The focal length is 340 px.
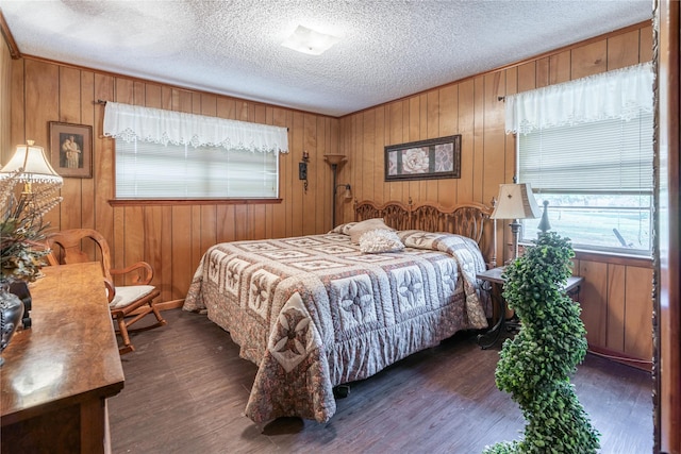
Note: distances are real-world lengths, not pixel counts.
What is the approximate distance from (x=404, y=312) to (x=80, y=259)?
9.52 ft

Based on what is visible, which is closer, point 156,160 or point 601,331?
point 601,331

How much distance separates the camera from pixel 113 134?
3.36m

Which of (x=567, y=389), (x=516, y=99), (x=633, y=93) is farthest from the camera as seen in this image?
(x=516, y=99)

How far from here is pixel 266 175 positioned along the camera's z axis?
446 centimetres

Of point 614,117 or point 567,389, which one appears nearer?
point 567,389

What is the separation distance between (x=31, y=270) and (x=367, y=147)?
4.12 meters

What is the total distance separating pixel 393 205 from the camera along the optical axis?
428 centimetres

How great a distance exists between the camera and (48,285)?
170 centimetres

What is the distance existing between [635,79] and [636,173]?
0.67 metres

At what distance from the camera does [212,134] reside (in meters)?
3.92

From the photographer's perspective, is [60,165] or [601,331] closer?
[601,331]

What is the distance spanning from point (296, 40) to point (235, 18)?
458 mm

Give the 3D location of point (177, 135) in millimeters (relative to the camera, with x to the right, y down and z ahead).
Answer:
(-1790, -1003, 3699)

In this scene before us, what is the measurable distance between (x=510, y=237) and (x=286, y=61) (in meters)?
2.63

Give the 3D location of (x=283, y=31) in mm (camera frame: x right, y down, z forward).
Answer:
(-424, -1459, 2516)

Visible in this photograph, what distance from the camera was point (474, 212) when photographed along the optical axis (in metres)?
3.44

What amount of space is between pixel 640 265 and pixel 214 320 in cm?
342

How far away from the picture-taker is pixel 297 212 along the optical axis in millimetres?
4766

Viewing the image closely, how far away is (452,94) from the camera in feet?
11.8

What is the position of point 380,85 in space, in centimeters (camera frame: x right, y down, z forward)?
(44, -156, 372)

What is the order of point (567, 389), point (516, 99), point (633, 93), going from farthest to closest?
point (516, 99), point (633, 93), point (567, 389)

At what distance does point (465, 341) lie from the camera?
2.91 meters
